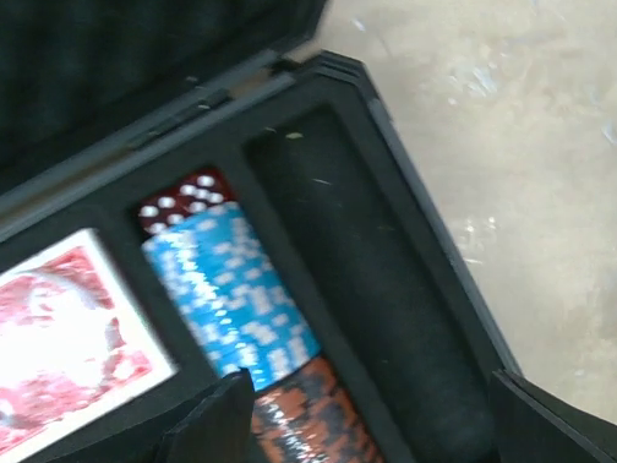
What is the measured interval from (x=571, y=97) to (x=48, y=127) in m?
0.233

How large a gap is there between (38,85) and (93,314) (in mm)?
86

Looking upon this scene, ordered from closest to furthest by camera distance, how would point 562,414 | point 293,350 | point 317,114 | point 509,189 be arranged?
point 562,414 < point 293,350 < point 317,114 < point 509,189

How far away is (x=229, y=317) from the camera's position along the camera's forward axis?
0.643ft

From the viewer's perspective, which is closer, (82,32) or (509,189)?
(82,32)

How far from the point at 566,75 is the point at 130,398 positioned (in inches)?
9.64

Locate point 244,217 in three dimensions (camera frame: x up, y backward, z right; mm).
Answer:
(5, -210, -24)

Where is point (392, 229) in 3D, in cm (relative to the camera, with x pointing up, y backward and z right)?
(0.1, -23.0, 3.7)

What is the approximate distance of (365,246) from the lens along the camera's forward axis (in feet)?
0.760

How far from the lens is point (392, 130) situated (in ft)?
0.683

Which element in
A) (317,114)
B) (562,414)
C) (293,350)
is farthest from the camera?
(317,114)

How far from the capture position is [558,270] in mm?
256

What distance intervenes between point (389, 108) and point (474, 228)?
0.072 metres

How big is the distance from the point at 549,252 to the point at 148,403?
0.197m

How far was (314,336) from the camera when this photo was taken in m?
0.210

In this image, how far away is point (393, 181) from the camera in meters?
0.209

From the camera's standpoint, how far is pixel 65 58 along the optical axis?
0.672 feet

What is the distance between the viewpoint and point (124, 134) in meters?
0.211

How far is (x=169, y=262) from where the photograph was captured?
0.656 feet

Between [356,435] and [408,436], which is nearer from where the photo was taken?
[356,435]

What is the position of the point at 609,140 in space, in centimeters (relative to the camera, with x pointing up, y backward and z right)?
(4.6, -25.1, 15.1)

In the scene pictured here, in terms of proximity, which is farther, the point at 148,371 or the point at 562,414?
the point at 148,371

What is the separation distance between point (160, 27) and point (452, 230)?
6.11 inches
